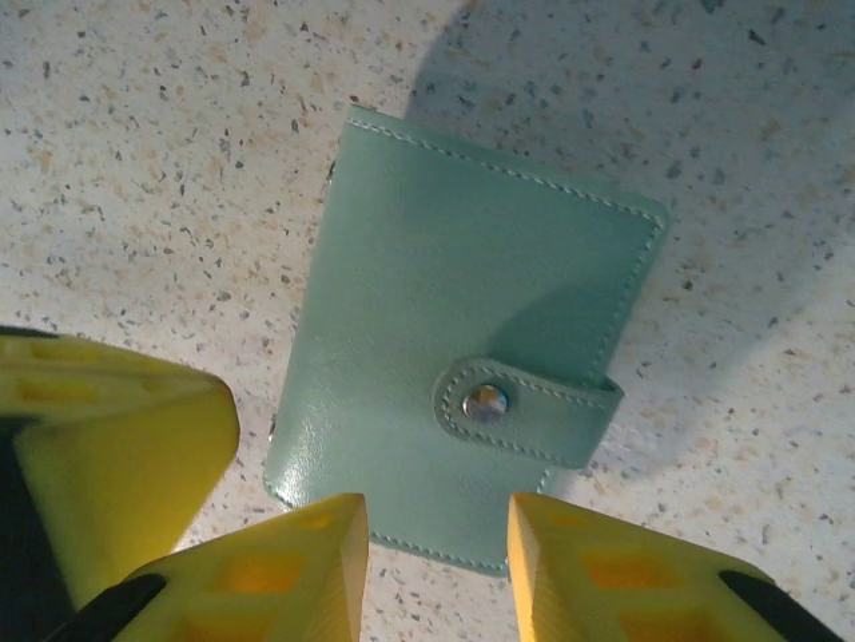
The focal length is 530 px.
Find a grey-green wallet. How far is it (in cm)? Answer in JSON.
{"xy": [476, 277], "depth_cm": 11.4}
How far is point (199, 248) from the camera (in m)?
0.15
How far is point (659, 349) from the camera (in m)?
0.13
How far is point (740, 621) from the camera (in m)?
0.05
